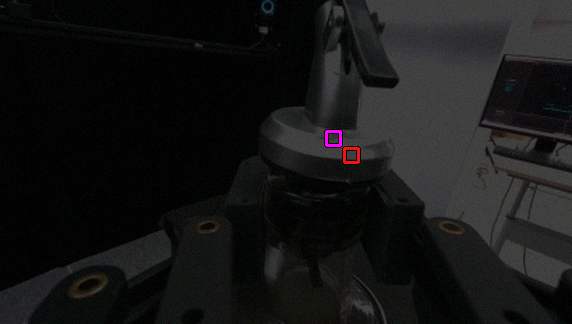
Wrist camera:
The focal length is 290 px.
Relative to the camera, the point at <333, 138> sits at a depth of 7.5 cm.
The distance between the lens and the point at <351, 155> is 7.2 cm.
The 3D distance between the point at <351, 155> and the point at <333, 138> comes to 0.6 cm.
